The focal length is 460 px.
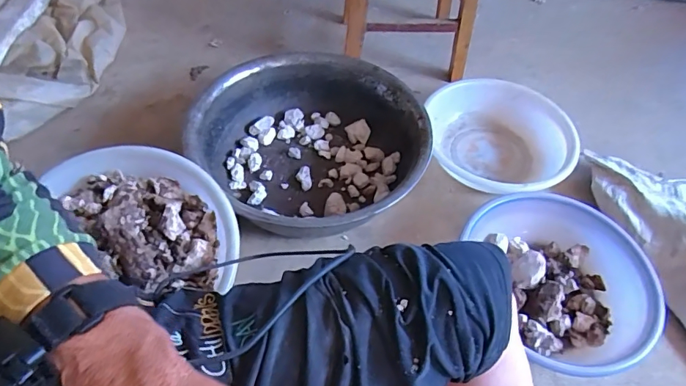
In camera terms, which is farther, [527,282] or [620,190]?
[620,190]

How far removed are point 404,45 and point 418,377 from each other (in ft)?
3.392

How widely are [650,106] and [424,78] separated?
540mm

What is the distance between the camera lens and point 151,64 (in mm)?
1170

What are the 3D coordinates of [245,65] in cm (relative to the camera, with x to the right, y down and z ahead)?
(-20.3, -26.5, 96.0)

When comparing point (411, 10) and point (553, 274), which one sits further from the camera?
point (411, 10)

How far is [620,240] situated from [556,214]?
0.108m

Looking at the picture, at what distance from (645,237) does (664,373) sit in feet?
0.756

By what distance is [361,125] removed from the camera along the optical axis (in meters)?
0.986

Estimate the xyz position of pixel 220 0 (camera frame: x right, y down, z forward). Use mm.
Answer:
(-364, -570, 1363)

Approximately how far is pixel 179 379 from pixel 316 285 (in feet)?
0.518

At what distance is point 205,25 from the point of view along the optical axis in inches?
49.40

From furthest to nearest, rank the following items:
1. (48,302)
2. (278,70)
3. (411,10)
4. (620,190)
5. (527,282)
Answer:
(411,10) > (278,70) > (620,190) > (527,282) > (48,302)

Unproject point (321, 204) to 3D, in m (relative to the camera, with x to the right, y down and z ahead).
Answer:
(-0.041, 0.022, 0.881)

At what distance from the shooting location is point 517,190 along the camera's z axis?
0.847 meters

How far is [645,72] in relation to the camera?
46.12 inches

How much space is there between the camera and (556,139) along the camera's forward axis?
0.980 meters

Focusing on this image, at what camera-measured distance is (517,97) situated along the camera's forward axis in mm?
1022

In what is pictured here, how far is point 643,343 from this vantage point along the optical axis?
68.8cm

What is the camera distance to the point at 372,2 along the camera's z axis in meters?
1.347

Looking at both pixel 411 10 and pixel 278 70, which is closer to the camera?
pixel 278 70

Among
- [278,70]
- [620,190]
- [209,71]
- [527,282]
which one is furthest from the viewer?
[209,71]

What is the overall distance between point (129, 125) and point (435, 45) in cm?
77.8
